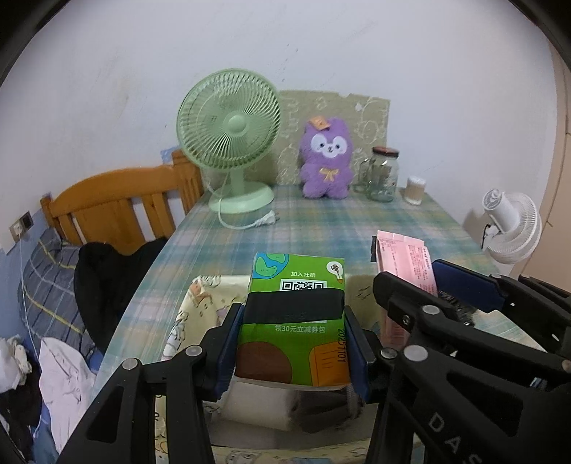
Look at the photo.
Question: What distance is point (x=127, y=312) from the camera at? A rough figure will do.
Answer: 11 inches

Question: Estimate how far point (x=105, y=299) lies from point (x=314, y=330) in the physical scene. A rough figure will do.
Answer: 29 inches

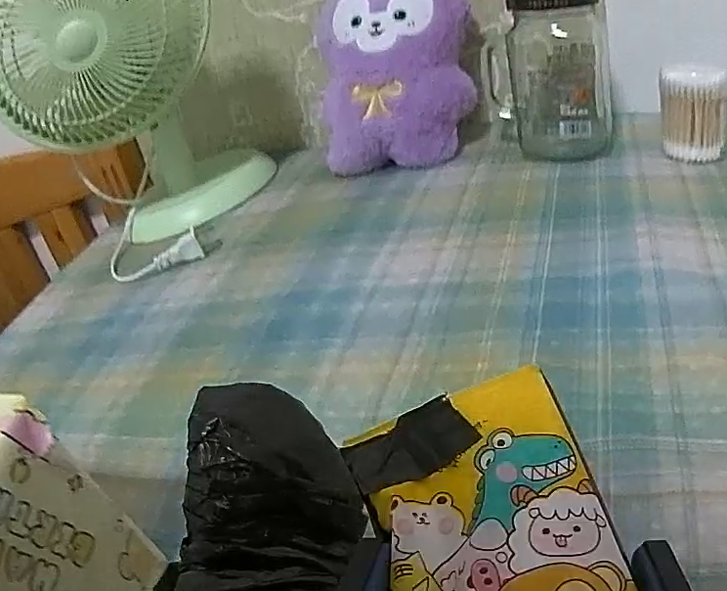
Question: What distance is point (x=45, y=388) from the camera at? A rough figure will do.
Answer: 16 inches

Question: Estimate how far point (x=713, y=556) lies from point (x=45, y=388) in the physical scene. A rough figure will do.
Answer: 17 inches

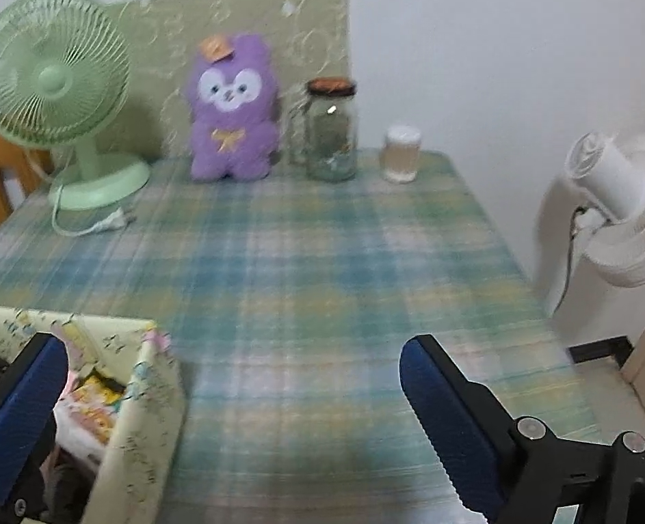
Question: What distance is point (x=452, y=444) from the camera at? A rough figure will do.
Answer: 4 inches

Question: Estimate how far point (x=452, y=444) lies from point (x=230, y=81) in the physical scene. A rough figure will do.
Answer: 23 inches

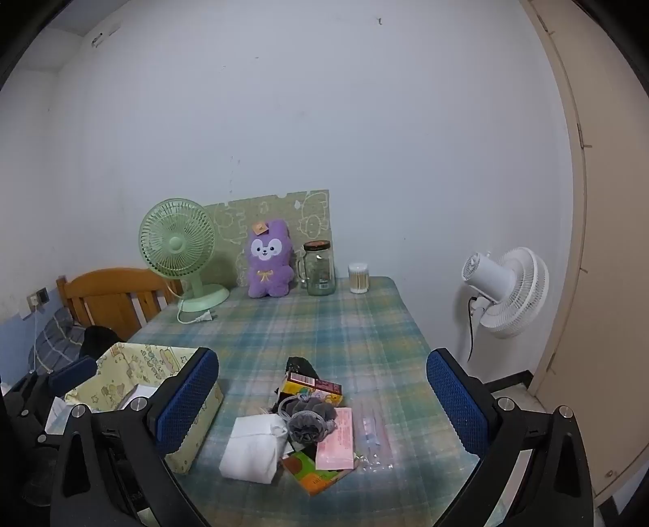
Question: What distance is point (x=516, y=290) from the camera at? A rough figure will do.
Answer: 22 inches

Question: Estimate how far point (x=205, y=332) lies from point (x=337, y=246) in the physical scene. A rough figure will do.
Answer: 18 inches

